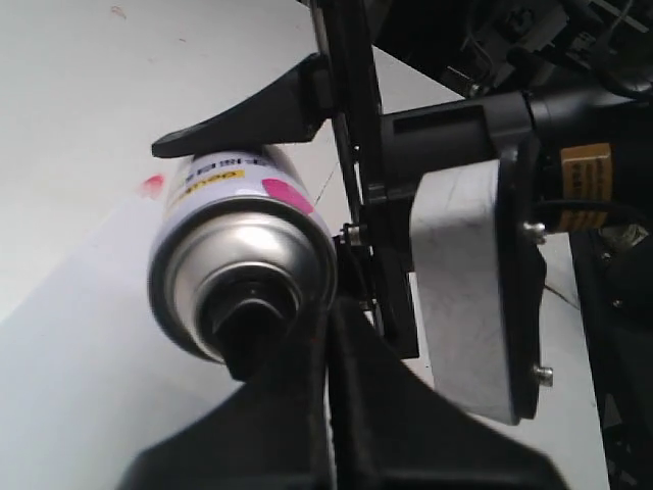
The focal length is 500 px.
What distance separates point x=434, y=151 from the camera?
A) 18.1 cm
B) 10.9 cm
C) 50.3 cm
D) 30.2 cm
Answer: A)
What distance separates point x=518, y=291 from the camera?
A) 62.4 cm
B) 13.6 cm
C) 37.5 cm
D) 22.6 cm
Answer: B)
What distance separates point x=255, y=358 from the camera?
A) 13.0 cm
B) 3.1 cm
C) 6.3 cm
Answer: A)
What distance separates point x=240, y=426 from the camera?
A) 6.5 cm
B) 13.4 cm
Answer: A)
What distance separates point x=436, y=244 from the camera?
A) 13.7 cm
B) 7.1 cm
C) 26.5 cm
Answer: A)
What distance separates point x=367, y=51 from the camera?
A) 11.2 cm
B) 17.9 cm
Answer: B)
